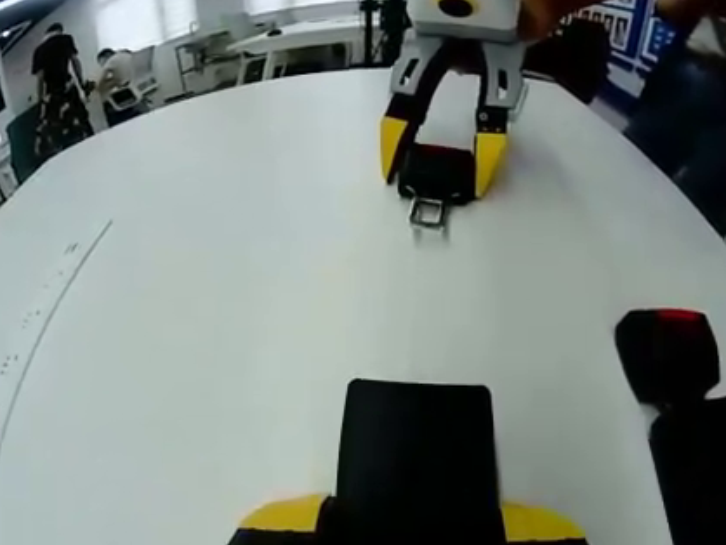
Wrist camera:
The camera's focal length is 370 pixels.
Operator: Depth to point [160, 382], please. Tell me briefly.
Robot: Somewhere near 0.162 m.
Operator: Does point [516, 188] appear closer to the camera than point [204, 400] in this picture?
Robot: no
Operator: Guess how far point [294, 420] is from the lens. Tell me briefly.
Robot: Around 0.143 m.
